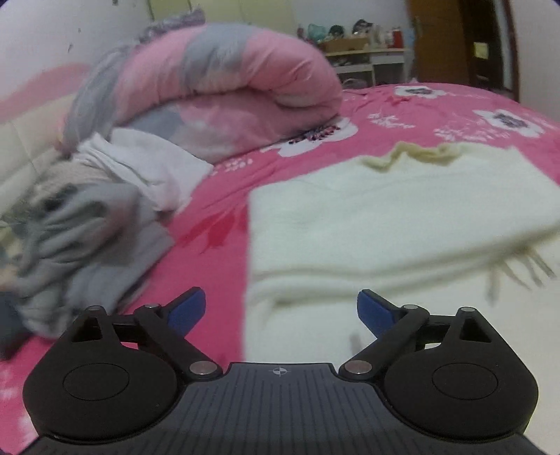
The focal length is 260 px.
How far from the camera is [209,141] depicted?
0.53 metres

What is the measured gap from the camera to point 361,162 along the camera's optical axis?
343 millimetres

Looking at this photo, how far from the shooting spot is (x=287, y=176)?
383 millimetres

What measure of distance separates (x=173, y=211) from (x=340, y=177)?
0.787ft

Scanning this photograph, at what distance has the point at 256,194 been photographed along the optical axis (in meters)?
0.29

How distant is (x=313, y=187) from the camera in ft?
0.95

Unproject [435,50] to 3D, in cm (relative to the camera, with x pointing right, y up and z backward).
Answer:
(127.9, 149.2, -150.0)

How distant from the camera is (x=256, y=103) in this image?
0.52 m

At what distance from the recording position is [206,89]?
1.597ft

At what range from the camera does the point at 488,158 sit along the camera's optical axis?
0.982 ft

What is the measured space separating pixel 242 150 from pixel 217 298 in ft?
1.16

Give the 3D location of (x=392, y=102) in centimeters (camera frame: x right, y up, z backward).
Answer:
(32.7, 37.6, -65.2)

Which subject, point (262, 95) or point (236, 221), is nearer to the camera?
point (236, 221)

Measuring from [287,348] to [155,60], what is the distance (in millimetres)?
576

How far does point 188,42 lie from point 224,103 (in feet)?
0.53

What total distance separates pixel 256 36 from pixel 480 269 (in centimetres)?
53.1

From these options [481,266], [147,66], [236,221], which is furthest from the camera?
[147,66]

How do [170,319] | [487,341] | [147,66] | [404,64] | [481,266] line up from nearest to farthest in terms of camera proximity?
1. [487,341]
2. [170,319]
3. [481,266]
4. [147,66]
5. [404,64]

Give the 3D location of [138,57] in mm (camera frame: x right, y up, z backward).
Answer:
(-314, 381, -420)

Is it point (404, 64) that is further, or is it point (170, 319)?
point (404, 64)

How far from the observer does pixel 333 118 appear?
58.0 cm

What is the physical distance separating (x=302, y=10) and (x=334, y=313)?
7.538ft

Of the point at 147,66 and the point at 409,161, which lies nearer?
the point at 409,161
